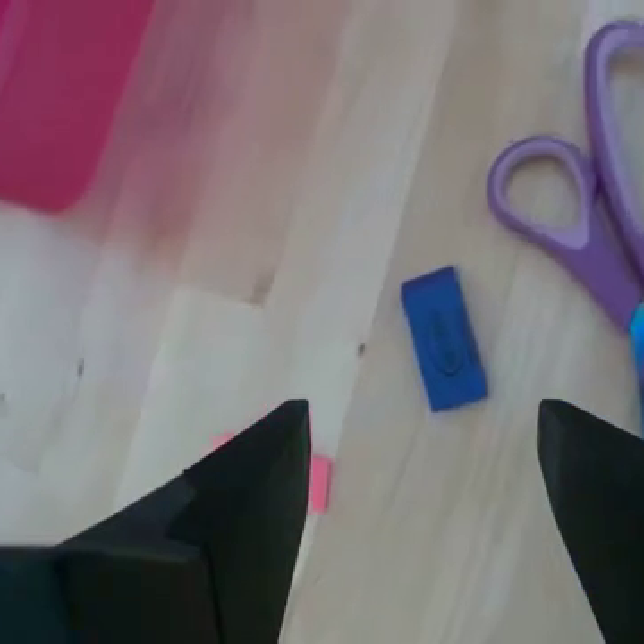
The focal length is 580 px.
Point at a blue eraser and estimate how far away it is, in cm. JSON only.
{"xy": [439, 328], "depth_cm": 20.3}
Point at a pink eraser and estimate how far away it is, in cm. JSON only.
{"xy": [324, 494], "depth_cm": 21.5}
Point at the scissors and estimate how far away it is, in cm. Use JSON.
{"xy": [634, 265], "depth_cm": 18.3}
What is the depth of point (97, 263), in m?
0.268
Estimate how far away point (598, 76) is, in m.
0.192
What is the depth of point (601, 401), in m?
0.188
